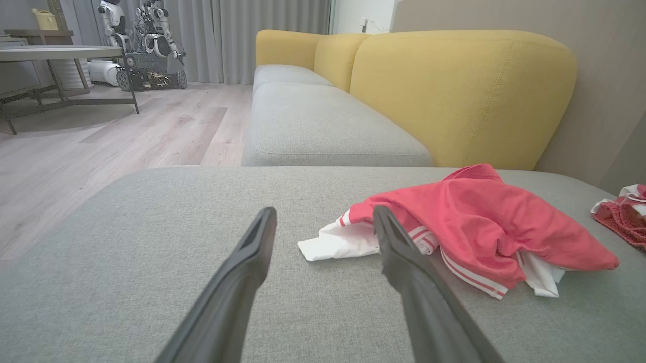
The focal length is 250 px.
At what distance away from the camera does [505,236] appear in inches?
10.17

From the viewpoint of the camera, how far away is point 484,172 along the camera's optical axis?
12.21 inches

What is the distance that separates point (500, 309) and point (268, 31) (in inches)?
119.94

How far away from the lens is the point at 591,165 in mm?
642

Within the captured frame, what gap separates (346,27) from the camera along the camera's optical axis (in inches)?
98.75

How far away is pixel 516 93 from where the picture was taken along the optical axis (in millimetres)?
606

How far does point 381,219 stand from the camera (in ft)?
0.304

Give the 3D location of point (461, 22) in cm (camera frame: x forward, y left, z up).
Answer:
(106.5, -61.8, 75.7)

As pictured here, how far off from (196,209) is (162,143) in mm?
1382

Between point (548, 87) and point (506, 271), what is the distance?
0.651 m

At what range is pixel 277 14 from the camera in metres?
3.110

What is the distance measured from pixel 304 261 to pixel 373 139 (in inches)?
21.22

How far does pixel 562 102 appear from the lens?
643 mm

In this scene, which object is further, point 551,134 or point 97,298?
point 551,134

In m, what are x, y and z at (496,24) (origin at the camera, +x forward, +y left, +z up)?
(0.896, -0.657, 0.635)

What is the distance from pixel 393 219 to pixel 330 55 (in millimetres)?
2213

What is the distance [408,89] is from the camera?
36.88 inches

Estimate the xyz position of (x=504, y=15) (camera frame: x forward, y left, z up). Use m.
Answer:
(0.863, -0.667, 0.652)

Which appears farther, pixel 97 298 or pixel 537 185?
pixel 537 185

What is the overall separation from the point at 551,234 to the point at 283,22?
3774mm

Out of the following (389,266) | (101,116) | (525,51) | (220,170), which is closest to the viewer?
(389,266)

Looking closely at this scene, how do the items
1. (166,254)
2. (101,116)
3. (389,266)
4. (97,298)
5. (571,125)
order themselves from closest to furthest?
1. (389,266)
2. (97,298)
3. (166,254)
4. (571,125)
5. (101,116)

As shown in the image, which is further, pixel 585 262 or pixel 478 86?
pixel 478 86
